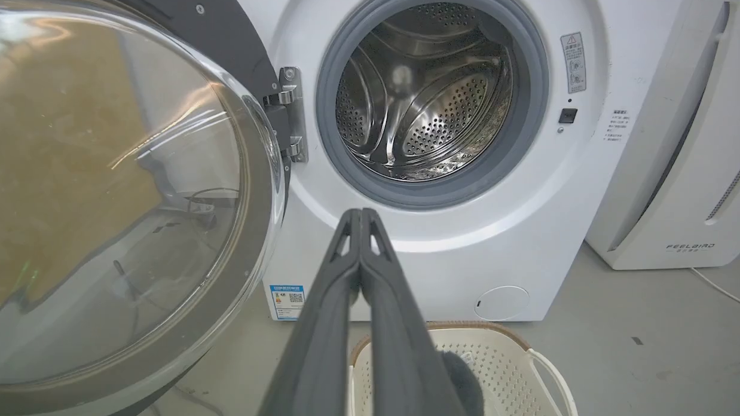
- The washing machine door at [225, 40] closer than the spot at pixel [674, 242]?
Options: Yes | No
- Yes
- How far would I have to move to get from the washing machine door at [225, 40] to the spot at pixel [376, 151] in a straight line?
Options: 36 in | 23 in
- 23 in
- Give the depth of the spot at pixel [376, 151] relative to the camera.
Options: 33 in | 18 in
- 33 in
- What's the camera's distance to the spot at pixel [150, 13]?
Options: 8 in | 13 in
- 8 in
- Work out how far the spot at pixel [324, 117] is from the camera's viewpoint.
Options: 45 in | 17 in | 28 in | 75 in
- 17 in
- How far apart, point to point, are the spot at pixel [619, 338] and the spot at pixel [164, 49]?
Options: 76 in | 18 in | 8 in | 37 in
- 37 in
